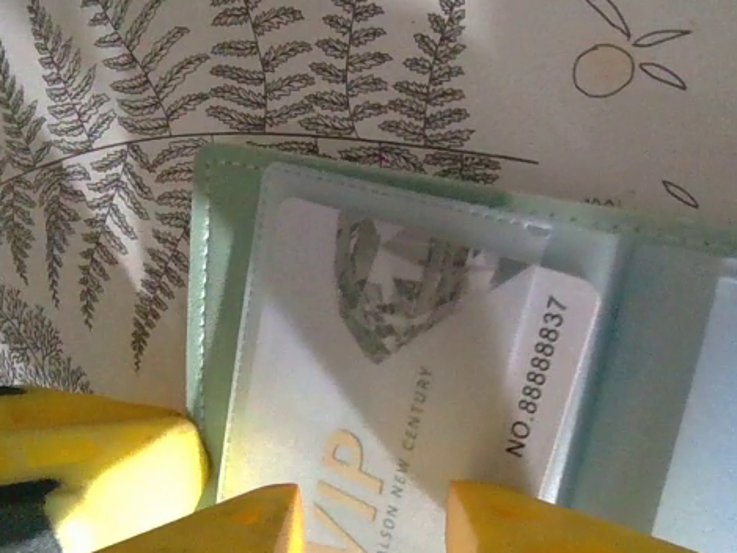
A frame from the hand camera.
### For my depth test, please say which of the spot at pixel 621,140 and the spot at pixel 245,142 is the farther object.
spot at pixel 245,142

### which one closer to camera, the spot at pixel 66,46 or the spot at pixel 505,522?
spot at pixel 505,522

### Give me the range from the camera to the spot at pixel 585,402. Answer in centimeters. Leave out the unit.
8.5

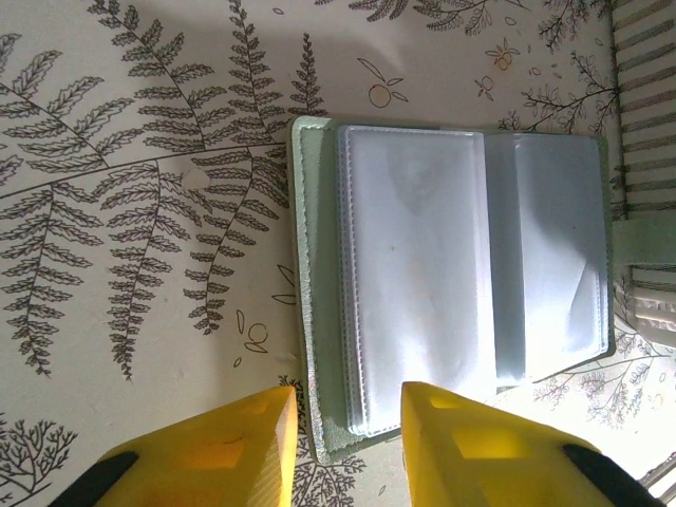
### For my depth test, please say which of the spot at pixel 379,98 and the spot at pixel 60,465 is the farther object.
spot at pixel 379,98

### which one closer to camera, the spot at pixel 315,376 or the spot at pixel 635,55?
spot at pixel 315,376

### Give me the range from the camera to the spot at pixel 146,55. Answer in centimeters. Leave out the unit.
10.6

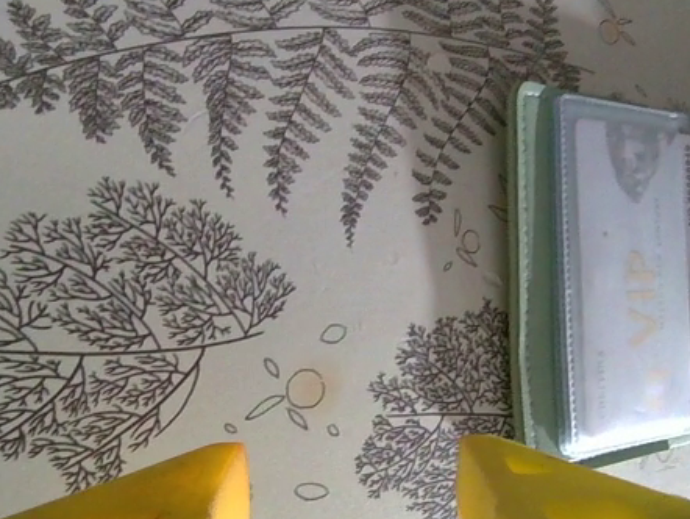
### For my depth test, please say which of the spot at pixel 623,121 and the spot at pixel 272,13 is the farther object.
spot at pixel 623,121

### Give me the range from the camera to the spot at pixel 572,308. Answer in centimeters. Leave out the unit.
16.0

